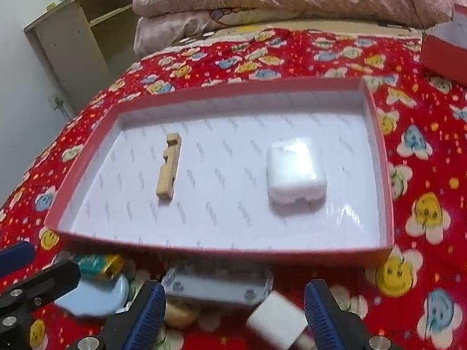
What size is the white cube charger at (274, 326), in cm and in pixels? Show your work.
Physical size ≈ 2.7 cm
Edge pixels: (263, 340), (293, 303)
Size in the image = sqrt((293 - 263)^2 + (340 - 303)^2) = 48 px
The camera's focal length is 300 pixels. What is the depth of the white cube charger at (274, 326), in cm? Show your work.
Depth = focal length * physical size / size in the image = 300 * 2.7 / 48 = 16.9 cm
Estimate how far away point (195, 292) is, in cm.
17.5
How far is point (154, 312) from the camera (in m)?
0.100
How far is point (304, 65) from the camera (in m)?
0.382
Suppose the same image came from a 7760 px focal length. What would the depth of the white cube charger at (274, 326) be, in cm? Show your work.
Depth = focal length * physical size / size in the image = 7760 * 2.7 / 48 = 436.5 cm
